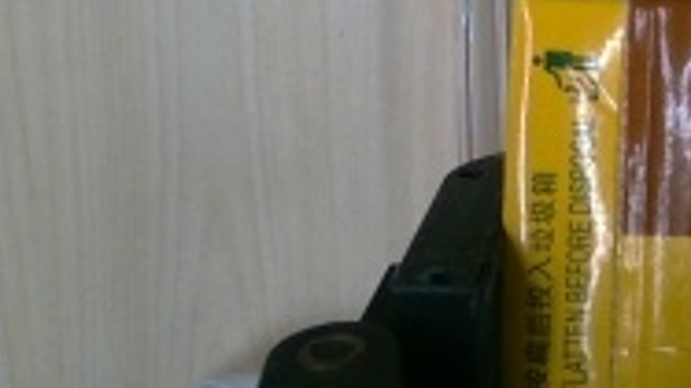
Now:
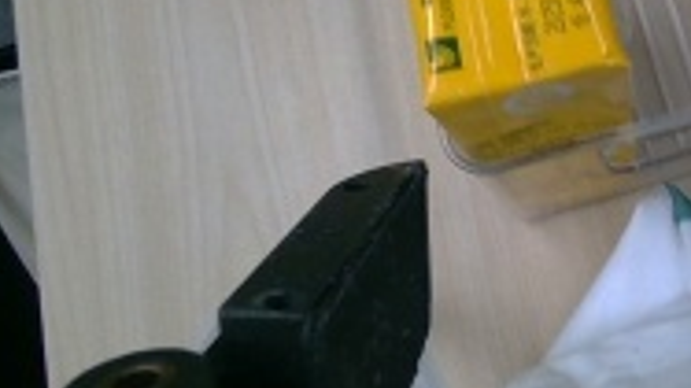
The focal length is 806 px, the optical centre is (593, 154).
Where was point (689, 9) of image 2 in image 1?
out of view
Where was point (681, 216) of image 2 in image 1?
out of view
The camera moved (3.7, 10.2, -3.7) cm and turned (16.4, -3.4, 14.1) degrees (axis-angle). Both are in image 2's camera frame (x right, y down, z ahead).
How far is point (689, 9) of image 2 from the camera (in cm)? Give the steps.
Match in image 1: out of view, so can't triangulate
Depth ≈ 27.4 cm
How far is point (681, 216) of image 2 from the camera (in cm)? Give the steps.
Match in image 1: out of view, so can't triangulate
Depth ≈ 23.0 cm
